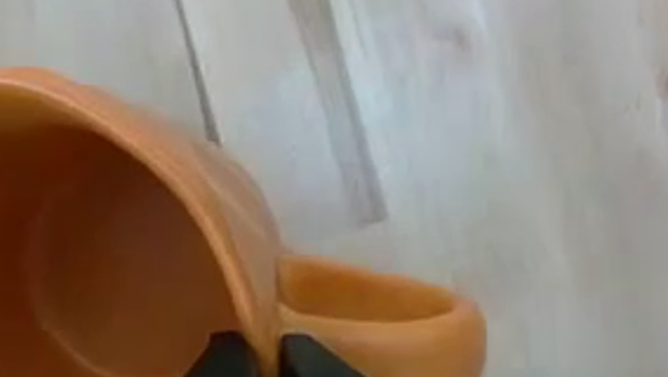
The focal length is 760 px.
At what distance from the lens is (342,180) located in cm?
24.3

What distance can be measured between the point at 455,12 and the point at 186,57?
0.274ft

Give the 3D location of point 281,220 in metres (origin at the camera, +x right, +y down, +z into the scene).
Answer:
(-0.017, 0.010, 0.240)

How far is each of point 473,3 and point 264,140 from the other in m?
0.076

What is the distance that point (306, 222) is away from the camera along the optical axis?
24.1cm

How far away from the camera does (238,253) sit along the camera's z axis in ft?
0.323

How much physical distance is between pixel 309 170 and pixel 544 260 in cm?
7.8

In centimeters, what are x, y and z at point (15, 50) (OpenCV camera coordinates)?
(-10.1, -4.4, 23.1)

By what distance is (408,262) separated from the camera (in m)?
0.245

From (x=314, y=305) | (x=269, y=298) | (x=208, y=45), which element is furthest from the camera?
(x=208, y=45)

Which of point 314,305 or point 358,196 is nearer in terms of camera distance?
point 314,305

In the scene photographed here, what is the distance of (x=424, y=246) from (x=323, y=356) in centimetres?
15.1

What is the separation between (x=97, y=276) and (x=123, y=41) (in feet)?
0.329

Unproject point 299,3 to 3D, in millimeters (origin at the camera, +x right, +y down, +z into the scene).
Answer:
(-12, -57, 242)

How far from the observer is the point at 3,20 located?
0.756 feet

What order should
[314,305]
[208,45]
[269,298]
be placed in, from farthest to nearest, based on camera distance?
[208,45] > [314,305] > [269,298]

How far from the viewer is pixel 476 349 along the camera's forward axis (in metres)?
0.132

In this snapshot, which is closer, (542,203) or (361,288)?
(361,288)

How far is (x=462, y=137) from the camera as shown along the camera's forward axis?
0.811 ft

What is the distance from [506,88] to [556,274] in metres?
0.059

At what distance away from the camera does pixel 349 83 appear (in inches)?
9.58

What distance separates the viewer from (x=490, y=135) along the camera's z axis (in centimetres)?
24.8
